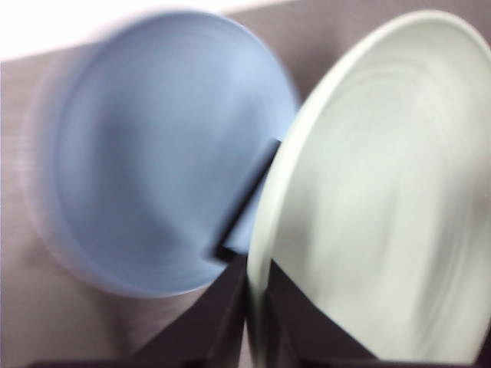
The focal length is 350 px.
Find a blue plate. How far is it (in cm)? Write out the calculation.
Pixel: (171, 113)
Opposite edges: (59, 104), (243, 190)
Span in the image = √((243 - 59)² + (190 - 104)²) = 203 px
Actual span ≈ 14.9 cm
Distance = focal length · actual span / span in the image = 350 · 14.9 / 203 = 25.7 cm
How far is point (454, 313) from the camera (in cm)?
20.7
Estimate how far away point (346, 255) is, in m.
0.168
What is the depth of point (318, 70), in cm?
38.4
